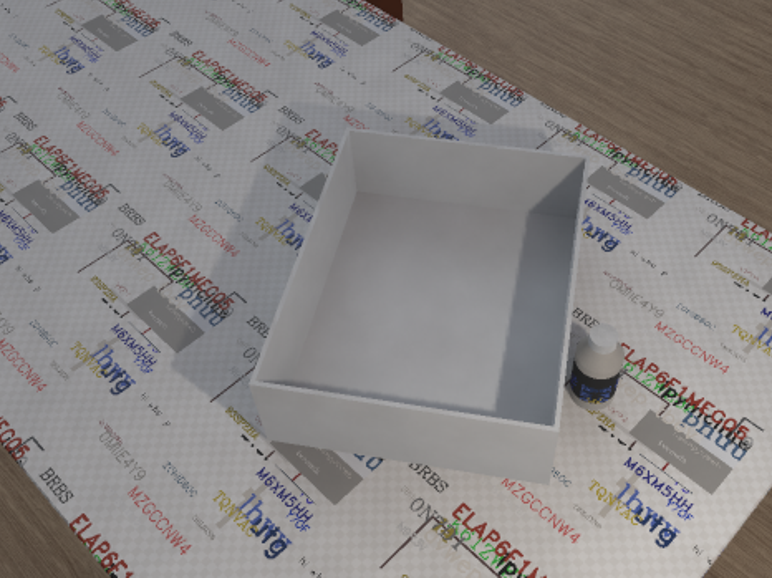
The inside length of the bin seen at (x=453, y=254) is 37.6 centimeters.
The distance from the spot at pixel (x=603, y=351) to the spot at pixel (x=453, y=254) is 28.1 centimeters.
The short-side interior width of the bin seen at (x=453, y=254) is 29.6 centimeters.
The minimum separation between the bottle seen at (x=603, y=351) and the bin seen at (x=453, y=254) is 0.9 centimeters.
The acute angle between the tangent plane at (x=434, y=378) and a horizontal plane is 0 deg.
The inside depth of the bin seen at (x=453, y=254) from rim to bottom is 10.7 centimeters.
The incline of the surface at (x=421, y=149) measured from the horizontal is 90 deg.
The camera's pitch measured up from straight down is 39 deg.
